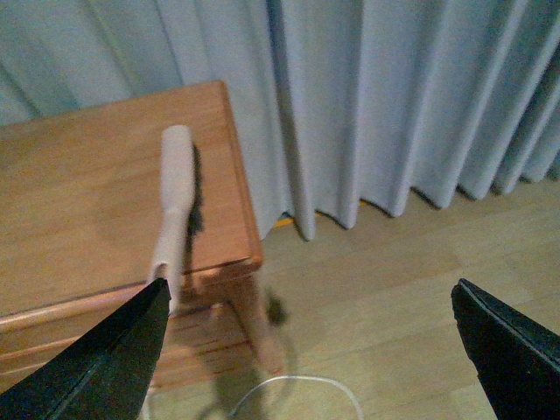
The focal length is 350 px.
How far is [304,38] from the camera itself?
0.627 m

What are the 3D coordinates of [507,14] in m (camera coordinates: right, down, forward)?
(0.412, -0.362, 0.627)

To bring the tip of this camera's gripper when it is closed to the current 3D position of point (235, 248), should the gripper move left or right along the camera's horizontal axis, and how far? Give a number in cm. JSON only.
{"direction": "left", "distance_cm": 5.8}

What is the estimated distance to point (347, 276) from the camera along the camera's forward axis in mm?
1008

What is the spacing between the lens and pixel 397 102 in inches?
31.36

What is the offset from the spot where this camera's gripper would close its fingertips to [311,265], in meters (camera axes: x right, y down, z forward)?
(0.085, 0.133, 0.949)

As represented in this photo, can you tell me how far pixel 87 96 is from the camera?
634 millimetres

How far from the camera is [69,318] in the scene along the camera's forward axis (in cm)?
39.3

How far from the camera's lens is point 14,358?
0.441 metres

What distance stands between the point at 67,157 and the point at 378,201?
86.6cm

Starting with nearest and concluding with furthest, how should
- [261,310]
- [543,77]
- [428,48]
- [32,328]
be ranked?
[32,328], [261,310], [428,48], [543,77]

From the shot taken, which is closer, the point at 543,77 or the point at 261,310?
the point at 261,310

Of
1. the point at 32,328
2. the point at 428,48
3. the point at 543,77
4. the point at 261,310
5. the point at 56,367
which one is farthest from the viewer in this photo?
the point at 543,77

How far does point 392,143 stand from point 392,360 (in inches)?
21.24

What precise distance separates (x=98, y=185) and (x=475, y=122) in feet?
2.666

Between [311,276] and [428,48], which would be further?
[311,276]

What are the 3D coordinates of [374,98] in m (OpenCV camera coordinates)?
(0.208, -0.253, 0.762)

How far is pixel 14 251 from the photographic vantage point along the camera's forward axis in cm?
42.9

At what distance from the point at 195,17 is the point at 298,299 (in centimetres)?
72.0

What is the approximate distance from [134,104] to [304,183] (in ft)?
1.438

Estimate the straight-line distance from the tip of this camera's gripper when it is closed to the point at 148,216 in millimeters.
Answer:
387

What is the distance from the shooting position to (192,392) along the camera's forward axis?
2.662 feet

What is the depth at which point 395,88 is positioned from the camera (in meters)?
0.767

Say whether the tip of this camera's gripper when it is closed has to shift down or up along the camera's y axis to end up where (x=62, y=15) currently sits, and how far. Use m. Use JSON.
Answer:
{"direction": "up", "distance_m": 0.330}

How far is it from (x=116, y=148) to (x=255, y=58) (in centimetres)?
32.0

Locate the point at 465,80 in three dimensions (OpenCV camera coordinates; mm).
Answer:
(408, -295, 761)

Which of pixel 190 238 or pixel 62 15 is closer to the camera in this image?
pixel 190 238
